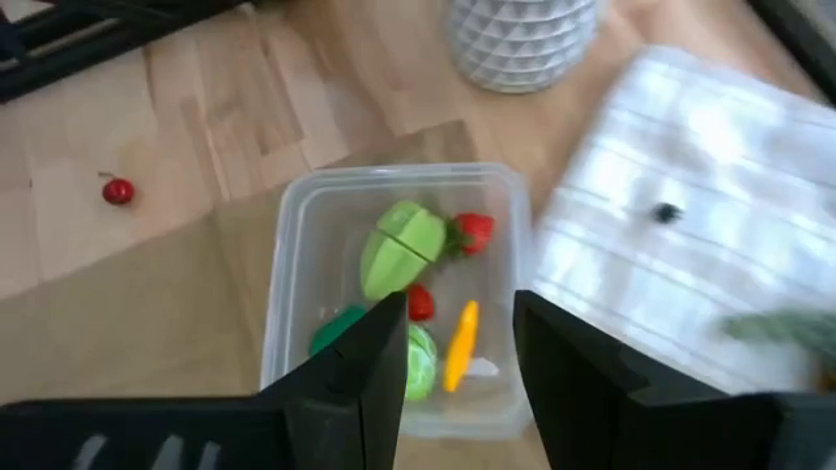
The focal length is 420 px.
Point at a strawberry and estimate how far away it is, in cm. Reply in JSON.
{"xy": [419, 299], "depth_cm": 31.1}
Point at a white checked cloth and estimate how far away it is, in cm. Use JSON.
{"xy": [712, 144], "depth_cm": 32.1}
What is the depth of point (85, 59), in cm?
43.2
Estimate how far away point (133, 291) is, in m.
0.36
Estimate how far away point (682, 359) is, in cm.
28.5
